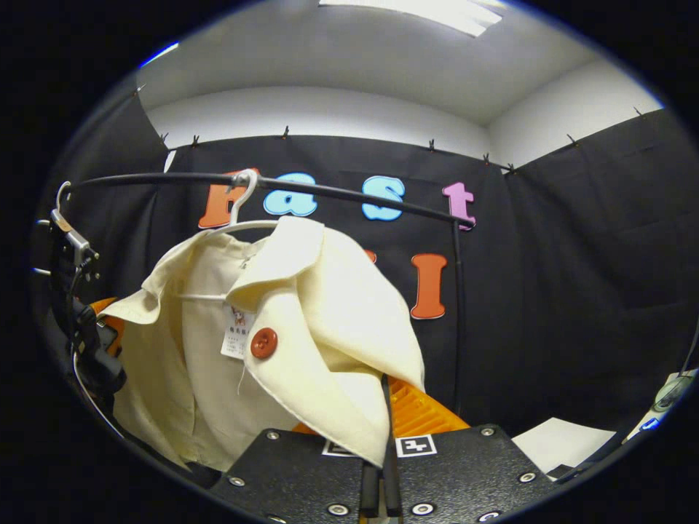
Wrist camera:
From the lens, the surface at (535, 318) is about 851mm away.
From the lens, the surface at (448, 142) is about 1673mm away.
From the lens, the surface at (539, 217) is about 907mm away.
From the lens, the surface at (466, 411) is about 807mm away.
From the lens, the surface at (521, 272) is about 977mm away.
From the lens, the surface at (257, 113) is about 1361mm away.
